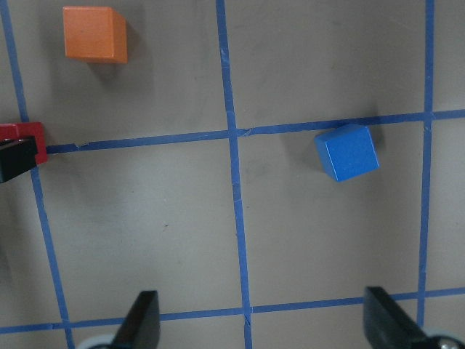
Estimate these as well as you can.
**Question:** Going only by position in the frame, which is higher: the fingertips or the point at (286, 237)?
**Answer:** the point at (286, 237)

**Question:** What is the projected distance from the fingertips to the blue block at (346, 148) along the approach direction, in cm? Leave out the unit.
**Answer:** 20.9

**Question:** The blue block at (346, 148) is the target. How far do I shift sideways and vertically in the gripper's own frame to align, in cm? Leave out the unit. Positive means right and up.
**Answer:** +10.8, +6.7

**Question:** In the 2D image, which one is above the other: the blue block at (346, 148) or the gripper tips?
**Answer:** the blue block at (346, 148)

